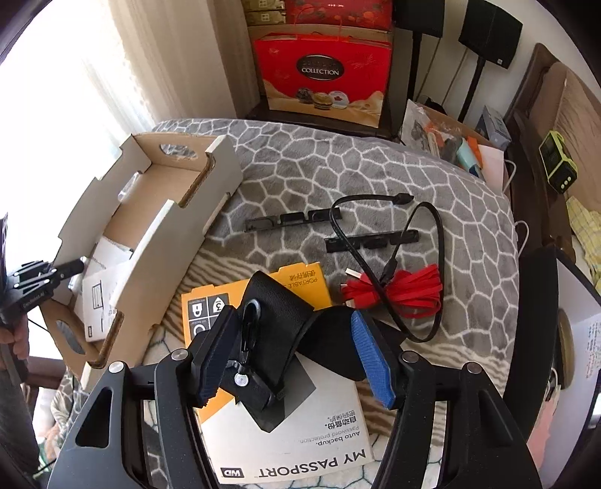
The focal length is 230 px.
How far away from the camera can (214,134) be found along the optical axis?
0.288 meters

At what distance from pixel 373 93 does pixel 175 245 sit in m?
0.546

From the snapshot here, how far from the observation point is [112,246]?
213mm

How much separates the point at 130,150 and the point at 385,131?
582 millimetres

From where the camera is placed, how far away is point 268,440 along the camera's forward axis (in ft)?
0.331

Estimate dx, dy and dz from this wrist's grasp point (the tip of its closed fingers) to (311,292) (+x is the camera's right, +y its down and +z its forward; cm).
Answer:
(0.9, -1.0, 1.5)

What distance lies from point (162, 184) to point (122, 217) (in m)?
0.072

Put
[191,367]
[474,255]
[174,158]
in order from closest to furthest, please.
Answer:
1. [191,367]
2. [474,255]
3. [174,158]

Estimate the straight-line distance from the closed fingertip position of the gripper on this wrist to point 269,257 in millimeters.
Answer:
81

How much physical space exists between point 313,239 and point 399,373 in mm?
149

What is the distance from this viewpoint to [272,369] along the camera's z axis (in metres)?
0.109

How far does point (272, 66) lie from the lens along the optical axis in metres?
0.453

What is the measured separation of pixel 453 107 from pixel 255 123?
2.782 feet

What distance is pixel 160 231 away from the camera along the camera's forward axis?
0.150 meters

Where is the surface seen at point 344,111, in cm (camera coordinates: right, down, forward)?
(13.1, -36.9, 52.9)

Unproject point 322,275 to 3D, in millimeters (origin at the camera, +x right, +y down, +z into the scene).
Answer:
(17, 17, 149)

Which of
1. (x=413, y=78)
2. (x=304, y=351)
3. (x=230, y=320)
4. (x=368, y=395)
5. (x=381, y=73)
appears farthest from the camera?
(x=413, y=78)

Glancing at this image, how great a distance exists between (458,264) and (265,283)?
182mm

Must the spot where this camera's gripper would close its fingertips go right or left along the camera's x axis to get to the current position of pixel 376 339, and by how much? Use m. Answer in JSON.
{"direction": "right", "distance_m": 0.032}

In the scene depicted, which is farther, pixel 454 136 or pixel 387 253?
pixel 454 136

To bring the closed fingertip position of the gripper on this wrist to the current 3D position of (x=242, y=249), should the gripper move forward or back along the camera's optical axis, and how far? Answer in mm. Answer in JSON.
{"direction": "forward", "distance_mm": 77}

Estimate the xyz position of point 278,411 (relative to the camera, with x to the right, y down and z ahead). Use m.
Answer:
(-0.010, 0.093, 0.110)

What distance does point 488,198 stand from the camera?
21.1cm

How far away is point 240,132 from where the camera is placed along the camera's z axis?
282mm

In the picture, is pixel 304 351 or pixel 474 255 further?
pixel 474 255

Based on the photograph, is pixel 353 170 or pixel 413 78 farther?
pixel 413 78

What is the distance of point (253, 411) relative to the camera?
4.36 inches
